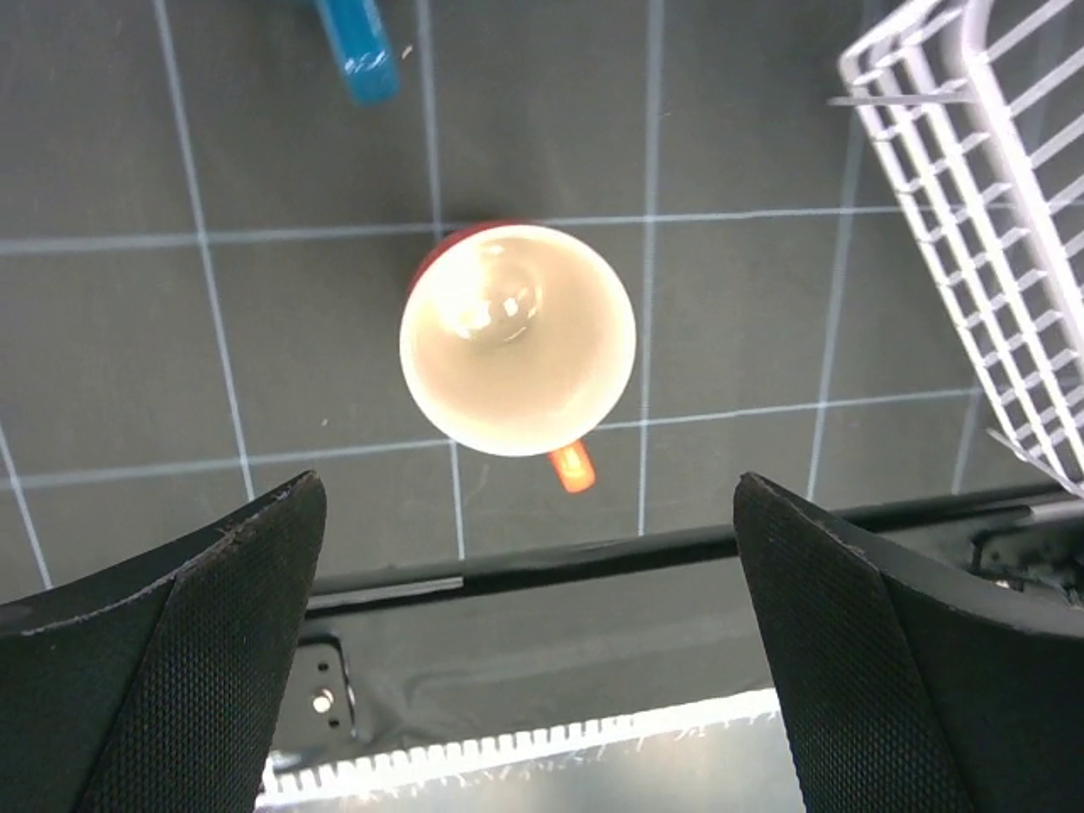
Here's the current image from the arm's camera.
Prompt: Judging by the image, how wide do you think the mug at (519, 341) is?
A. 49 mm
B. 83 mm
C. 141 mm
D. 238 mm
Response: B

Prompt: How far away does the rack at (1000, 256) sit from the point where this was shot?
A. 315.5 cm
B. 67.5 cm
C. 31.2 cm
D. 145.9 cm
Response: C

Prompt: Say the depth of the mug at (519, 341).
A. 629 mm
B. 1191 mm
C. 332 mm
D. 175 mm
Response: C

